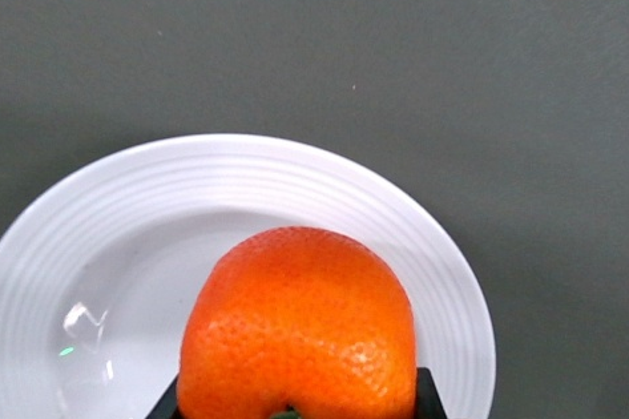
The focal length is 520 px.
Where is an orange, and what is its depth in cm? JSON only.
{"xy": [295, 377], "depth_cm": 11.8}
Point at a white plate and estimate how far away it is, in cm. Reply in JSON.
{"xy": [56, 279], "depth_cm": 21.1}
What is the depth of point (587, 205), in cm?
24.1
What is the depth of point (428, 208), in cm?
23.6
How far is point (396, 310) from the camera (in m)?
0.137
